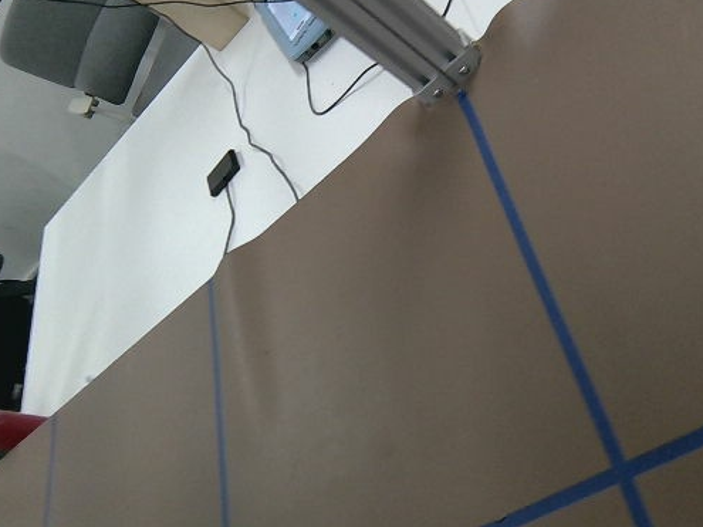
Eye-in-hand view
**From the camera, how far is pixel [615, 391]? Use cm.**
Roughly 42.3 cm.

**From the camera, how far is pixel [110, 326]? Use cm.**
Roughly 124.2 cm.

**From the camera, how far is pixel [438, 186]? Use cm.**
Roughly 59.5 cm.

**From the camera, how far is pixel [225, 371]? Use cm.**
Roughly 75.0 cm.

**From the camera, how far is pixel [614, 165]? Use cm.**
Roughly 47.0 cm.

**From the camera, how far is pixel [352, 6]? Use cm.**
Roughly 52.8 cm.

